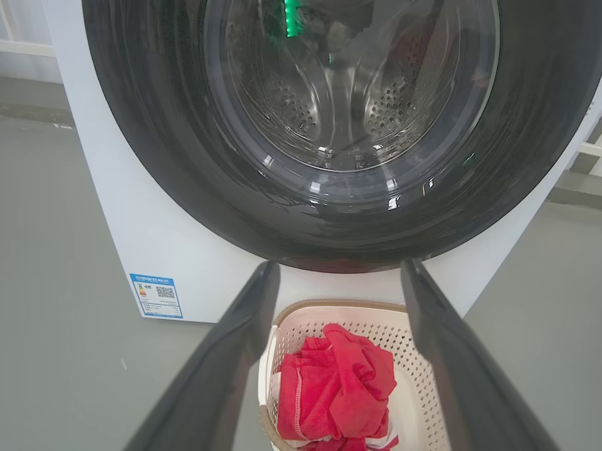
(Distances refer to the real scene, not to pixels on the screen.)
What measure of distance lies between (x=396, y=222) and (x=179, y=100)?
297 millimetres

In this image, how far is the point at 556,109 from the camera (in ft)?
0.958

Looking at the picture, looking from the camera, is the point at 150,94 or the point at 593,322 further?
the point at 593,322

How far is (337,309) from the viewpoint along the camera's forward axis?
1.732ft

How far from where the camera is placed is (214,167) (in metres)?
0.383

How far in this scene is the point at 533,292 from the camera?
783mm

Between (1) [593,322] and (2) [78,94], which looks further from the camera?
(1) [593,322]

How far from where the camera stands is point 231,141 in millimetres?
390

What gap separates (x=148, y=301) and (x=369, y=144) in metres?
0.472

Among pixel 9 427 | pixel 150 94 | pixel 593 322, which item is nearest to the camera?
pixel 150 94

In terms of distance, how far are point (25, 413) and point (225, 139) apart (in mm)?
517

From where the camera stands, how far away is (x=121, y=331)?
61.5 centimetres

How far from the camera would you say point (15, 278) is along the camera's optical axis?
0.683 metres

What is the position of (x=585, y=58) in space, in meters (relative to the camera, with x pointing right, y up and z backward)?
(0.277, 0.164, -0.259)

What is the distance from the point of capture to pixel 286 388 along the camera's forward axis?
42.5cm

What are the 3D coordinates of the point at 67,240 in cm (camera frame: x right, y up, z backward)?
(-54.6, -3.4, -77.8)

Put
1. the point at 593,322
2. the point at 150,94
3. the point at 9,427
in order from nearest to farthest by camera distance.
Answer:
the point at 150,94, the point at 9,427, the point at 593,322

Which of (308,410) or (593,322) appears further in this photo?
(593,322)

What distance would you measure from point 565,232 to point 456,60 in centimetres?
111.7

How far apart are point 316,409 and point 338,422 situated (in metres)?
0.033

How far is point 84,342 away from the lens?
59.3cm

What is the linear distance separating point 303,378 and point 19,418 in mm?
432

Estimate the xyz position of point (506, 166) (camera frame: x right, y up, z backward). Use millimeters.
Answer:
(245, 70, -340)
